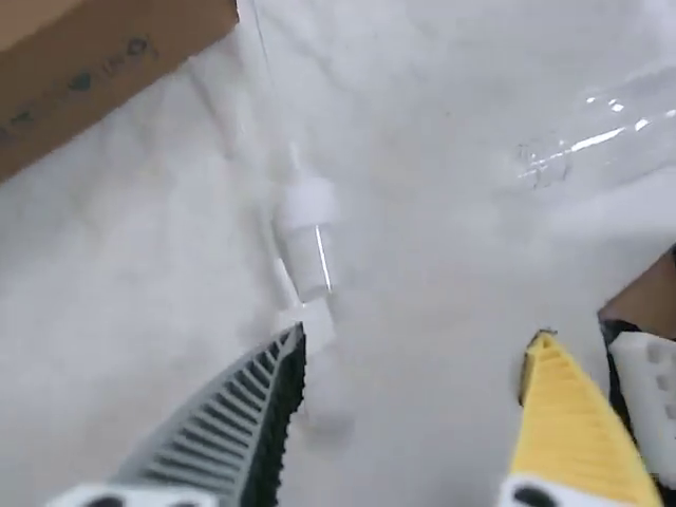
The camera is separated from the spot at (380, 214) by 7 inches.
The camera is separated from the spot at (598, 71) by 8 inches.
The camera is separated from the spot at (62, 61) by 6 inches.
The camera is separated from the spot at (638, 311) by 7 inches.
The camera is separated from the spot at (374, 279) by 7 inches.
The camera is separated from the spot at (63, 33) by 6 inches.
